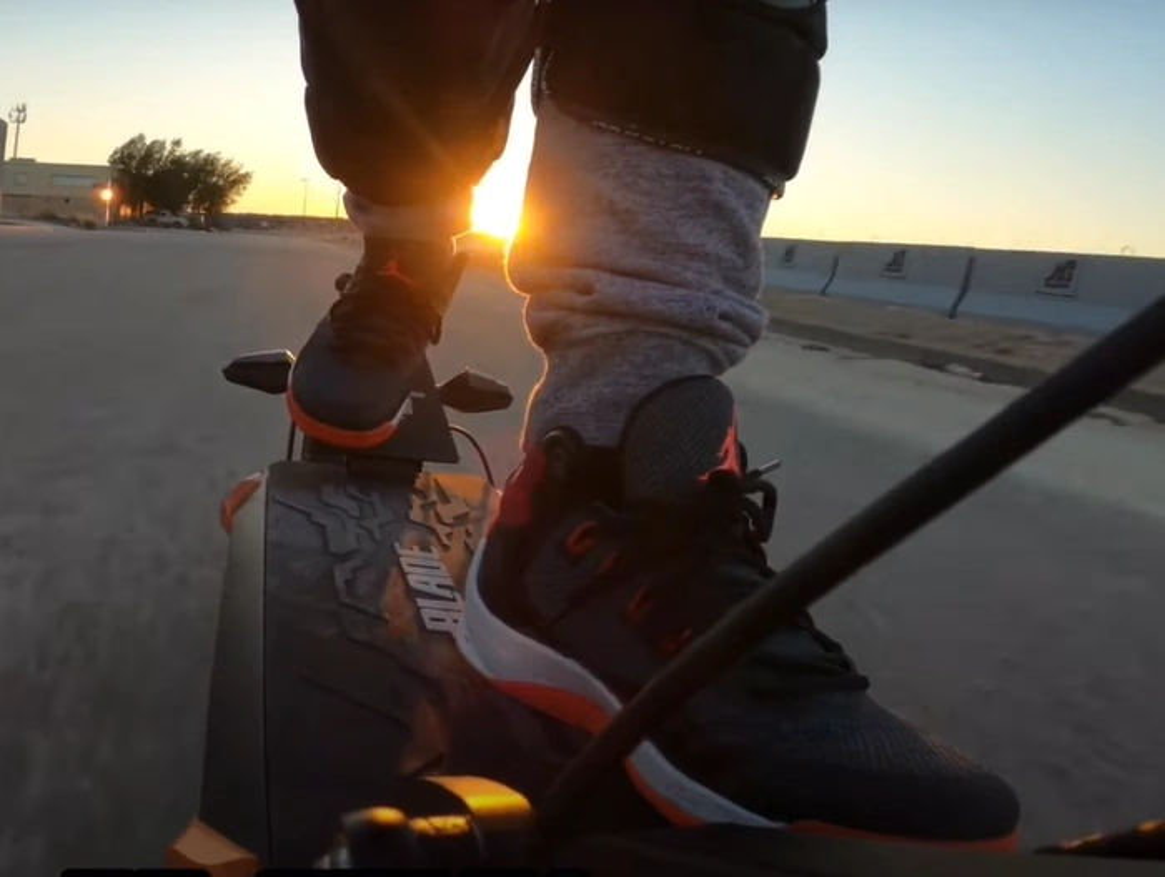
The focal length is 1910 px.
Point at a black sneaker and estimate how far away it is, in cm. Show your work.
Position in the image: (658, 593)
Endpoints: (518, 473), (1012, 847)
Size in the image = sqrt((1012 - 518)^2 + (847 - 473)^2) = 620 px
Real size ≈ 30.5 cm
Depth = focal length * real size / size in the image = 1910 * 30.5 / 620 = 94.0 cm
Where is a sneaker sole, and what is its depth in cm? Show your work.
Position in the image: (594, 714)
Endpoints: (455, 634), (1014, 849)
Size in the image = sqrt((1014 - 455)^2 + (849 - 634)^2) = 599 px
Real size ≈ 30.3 cm
Depth = focal length * real size / size in the image = 1910 * 30.3 / 599 = 96.6 cm
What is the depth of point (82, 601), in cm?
134.2
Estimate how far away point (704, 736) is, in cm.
88.6
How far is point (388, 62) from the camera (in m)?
1.208
